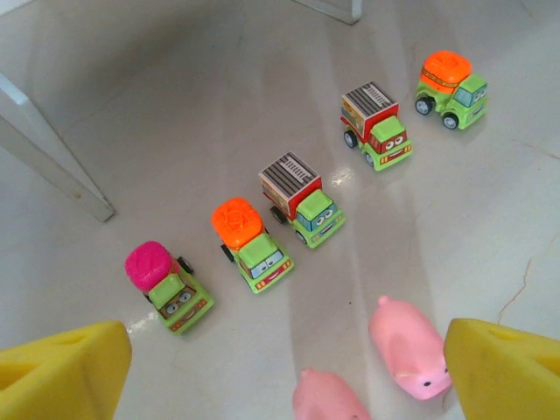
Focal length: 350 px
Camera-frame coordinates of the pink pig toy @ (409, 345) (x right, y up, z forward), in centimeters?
(6.0, -6.3, 15.8)
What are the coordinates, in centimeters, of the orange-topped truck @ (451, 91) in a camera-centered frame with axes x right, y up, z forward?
(11.7, 8.0, 23.2)
